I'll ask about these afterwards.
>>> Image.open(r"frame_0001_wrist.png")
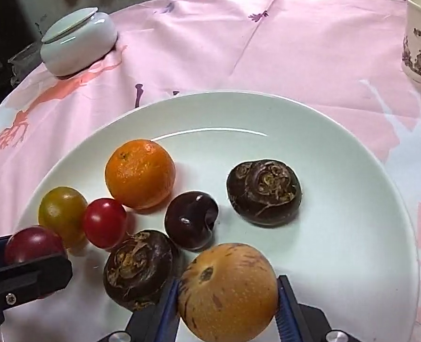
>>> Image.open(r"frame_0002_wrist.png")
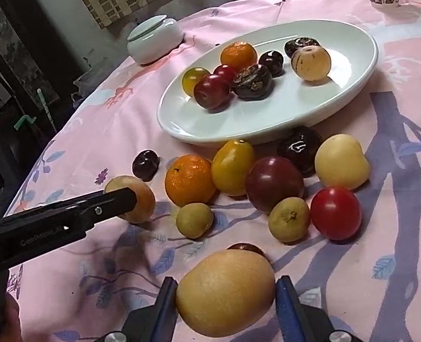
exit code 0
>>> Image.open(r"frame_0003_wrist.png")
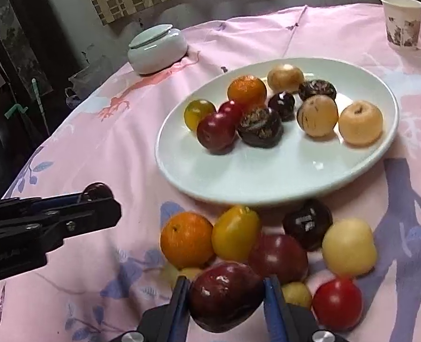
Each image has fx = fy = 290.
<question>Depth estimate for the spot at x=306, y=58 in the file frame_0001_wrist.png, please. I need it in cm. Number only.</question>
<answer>28.9</answer>
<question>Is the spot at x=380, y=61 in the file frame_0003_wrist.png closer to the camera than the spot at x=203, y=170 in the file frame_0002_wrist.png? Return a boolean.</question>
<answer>false</answer>
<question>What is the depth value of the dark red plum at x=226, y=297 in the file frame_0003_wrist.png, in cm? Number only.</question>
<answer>10.2</answer>
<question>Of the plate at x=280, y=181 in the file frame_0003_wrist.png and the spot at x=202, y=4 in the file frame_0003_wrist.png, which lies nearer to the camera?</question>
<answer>plate at x=280, y=181 in the file frame_0003_wrist.png</answer>
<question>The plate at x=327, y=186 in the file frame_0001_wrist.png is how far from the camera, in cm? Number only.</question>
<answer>16.5</answer>
